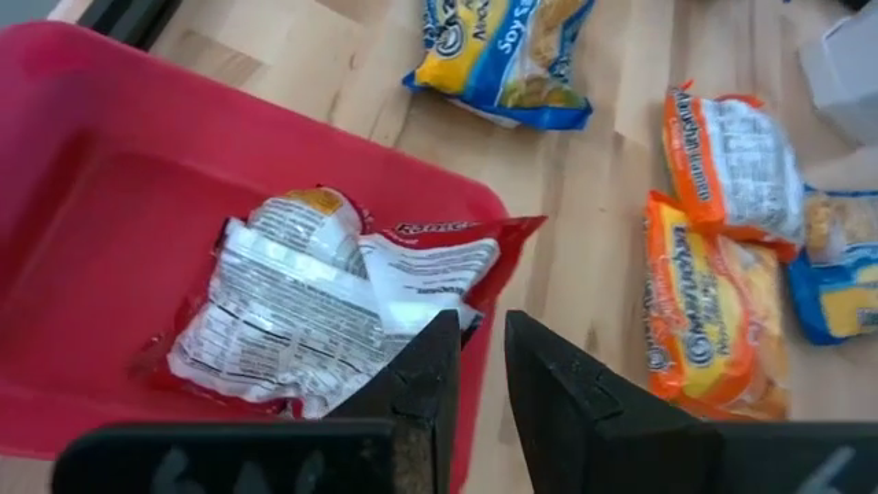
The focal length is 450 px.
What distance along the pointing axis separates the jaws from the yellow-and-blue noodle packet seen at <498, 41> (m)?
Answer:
0.179 meters more.
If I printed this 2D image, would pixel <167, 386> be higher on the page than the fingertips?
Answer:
No.
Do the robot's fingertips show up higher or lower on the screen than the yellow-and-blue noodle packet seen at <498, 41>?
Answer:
The robot's fingertips are lower in the picture.
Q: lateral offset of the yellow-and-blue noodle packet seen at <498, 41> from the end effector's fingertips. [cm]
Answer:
Approximately 2.1 centimeters right.
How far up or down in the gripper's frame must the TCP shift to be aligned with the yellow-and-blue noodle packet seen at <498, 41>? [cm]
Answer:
You'd move 8.1 centimeters up.
